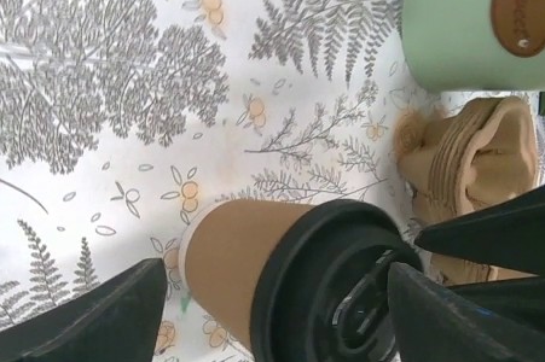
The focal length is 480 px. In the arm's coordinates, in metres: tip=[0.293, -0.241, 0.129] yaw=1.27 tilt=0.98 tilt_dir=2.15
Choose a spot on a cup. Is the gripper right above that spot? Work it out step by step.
Cup: pixel (290, 274)
Spot straight below the gripper: (121, 221)
Error right in the picture ≈ 0.021 m
Error up in the picture ≈ -0.008 m
Picture right, in the arm's axes = (cos(yaw), sin(yaw)) = (cos(1.27), sin(1.27)) = (0.296, 0.955)
Picture up, in the arm's axes = (-sin(yaw), cos(yaw)) = (-0.955, 0.296)
Move = error right · picture right + error up · picture up = 0.021 · (0.296, 0.955) + (-0.008) · (-0.955, 0.296) = (0.014, 0.018) m
Goal = tip + move = (0.293, -0.241) + (0.014, 0.018) = (0.307, -0.223) m
Distance to move = √(0.014² + 0.018²) = 0.023 m
Lined up (within 0.02 m)? 0.023 ≥ 0.02, so no
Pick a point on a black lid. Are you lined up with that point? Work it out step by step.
Black lid: pixel (322, 332)
Spot straight below the gripper: (121, 221)
Error right in the picture ≈ 0.028 m
Error up in the picture ≈ -0.031 m
Picture right, in the arm's axes = (cos(yaw), sin(yaw)) = (cos(1.27), sin(1.27)) = (0.296, 0.955)
Picture up, in the arm's axes = (-sin(yaw), cos(yaw)) = (-0.955, 0.296)
Move = error right · picture right + error up · picture up = 0.028 · (0.296, 0.955) + (-0.031) · (-0.955, 0.296) = (0.038, 0.018) m
Goal = tip + move = (0.293, -0.241) + (0.038, 0.018) = (0.331, -0.223) m
Distance to move = √(0.038² + 0.018²) = 0.042 m
Lined up (within 0.02 m)? 0.042 ≥ 0.02, so no
